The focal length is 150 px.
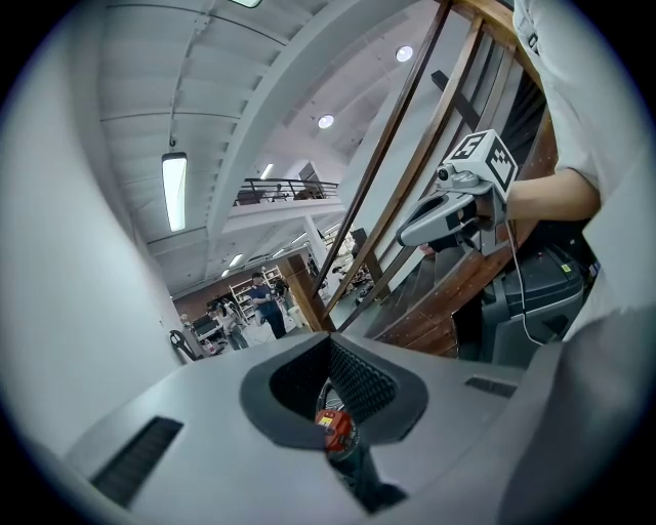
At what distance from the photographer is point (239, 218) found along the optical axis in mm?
2861

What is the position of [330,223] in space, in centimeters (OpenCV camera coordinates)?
(12.7, -137.8, 589.6)

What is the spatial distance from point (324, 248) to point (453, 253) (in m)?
3.491

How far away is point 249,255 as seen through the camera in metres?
5.534

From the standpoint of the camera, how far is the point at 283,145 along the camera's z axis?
13.322 feet

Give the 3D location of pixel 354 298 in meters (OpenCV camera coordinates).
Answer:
(0.616, 0.933, 3.433)

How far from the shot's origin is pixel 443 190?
19.7 centimetres

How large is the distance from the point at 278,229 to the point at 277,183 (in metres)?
1.450

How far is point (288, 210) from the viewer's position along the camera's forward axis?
385.3 cm

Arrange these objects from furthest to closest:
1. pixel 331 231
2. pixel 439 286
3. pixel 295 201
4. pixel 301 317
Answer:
pixel 331 231
pixel 295 201
pixel 301 317
pixel 439 286

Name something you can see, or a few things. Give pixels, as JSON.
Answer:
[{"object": "vacuum", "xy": [330, 430]}]

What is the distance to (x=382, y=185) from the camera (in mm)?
1936

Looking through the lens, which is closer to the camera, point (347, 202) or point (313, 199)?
point (347, 202)

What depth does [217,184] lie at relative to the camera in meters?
1.562

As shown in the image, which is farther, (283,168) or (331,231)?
(331,231)

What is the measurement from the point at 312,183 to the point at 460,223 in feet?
18.869

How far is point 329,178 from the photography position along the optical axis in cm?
603.0

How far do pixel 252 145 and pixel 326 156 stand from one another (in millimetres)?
5287
